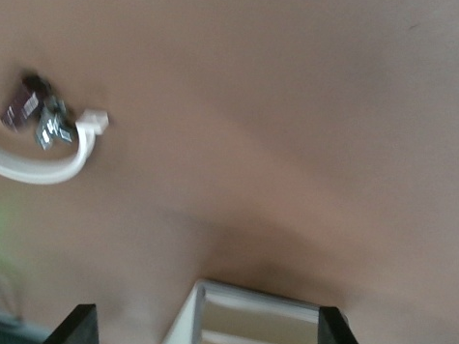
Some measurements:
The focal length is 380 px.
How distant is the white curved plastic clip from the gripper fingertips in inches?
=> 14.8 inches
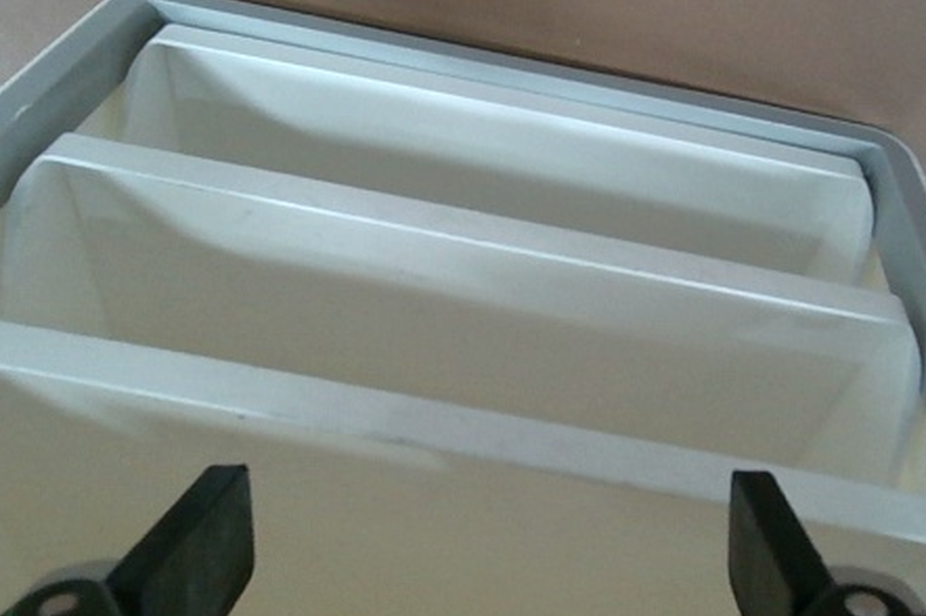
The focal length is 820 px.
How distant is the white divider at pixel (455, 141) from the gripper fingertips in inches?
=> 6.0 inches
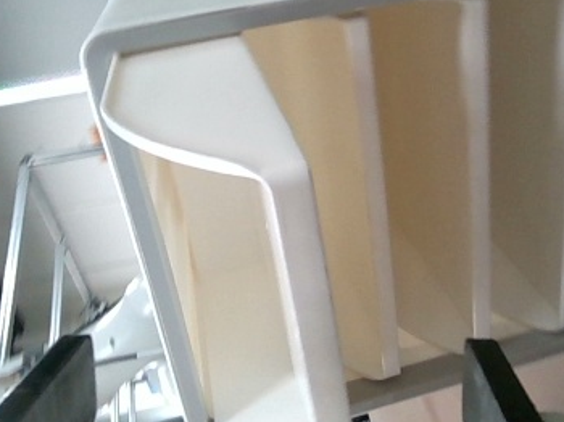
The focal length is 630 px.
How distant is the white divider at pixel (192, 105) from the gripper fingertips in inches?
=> 4.3 inches
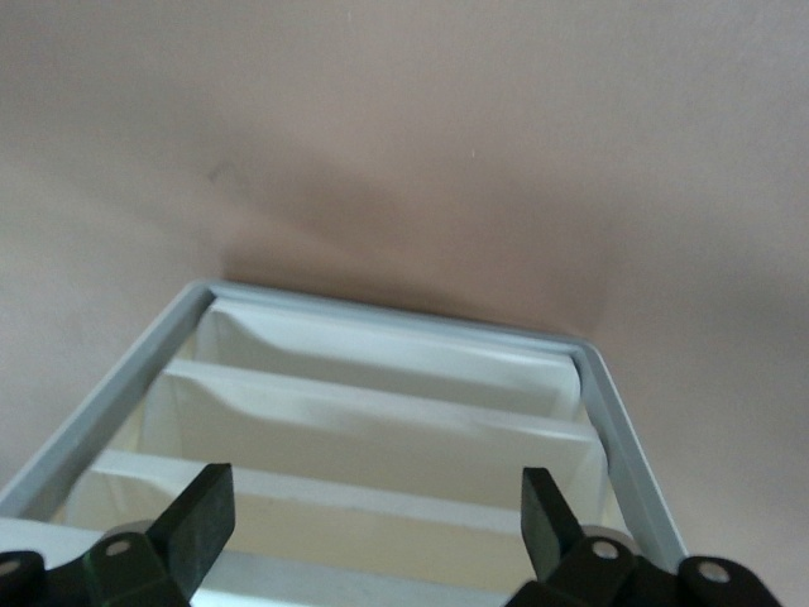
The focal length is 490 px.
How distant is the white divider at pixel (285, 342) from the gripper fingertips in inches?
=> 7.7 inches
